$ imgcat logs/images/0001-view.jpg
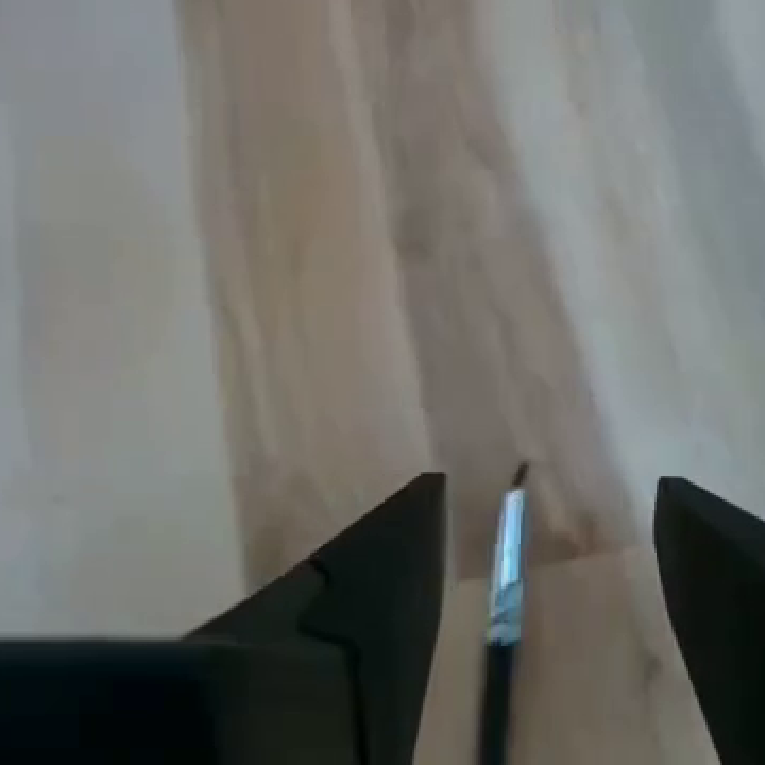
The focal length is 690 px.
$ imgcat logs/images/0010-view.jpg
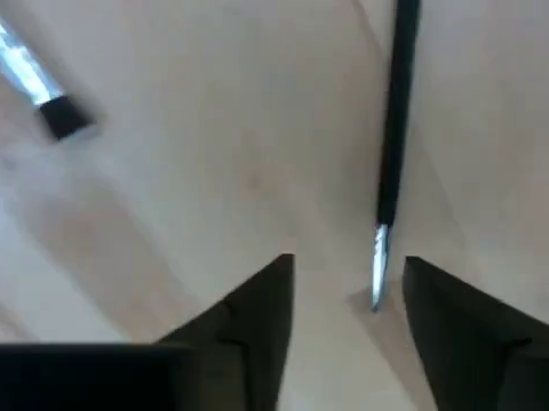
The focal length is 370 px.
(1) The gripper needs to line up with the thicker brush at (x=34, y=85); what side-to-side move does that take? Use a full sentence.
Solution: Seen from the wrist camera, the thicker brush at (x=34, y=85) is offset from the fingertips by 9.1 centimeters left.
